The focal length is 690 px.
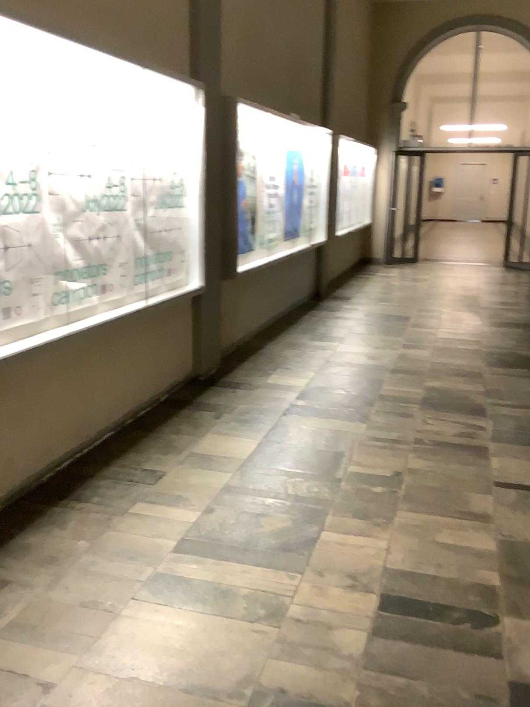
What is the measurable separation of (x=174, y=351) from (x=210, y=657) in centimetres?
289

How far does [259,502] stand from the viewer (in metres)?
3.42

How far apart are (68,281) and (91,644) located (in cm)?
187

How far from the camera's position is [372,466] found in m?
3.88

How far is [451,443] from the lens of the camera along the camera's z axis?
4272 millimetres

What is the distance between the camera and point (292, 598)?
265 cm

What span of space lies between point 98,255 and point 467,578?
2482mm

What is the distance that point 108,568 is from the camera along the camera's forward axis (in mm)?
2810

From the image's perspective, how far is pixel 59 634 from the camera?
2.40m

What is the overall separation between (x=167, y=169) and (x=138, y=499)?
224 centimetres

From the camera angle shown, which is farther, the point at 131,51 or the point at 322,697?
the point at 131,51

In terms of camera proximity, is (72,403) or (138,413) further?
(138,413)

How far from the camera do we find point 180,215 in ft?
15.9

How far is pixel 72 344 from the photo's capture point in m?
3.71

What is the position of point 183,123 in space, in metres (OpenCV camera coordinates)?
(-0.56, -1.58, 4.72)

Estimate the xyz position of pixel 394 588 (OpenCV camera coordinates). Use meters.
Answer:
(0.51, 0.91, 2.74)

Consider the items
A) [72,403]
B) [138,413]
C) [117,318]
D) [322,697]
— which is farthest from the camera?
[138,413]

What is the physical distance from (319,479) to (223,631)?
1355mm

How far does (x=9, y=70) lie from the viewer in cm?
291

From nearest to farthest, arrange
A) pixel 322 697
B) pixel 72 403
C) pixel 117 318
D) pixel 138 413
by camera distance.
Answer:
1. pixel 322 697
2. pixel 72 403
3. pixel 117 318
4. pixel 138 413

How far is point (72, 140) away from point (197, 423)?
1954mm

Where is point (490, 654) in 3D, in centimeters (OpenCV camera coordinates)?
(76, 101, 237)
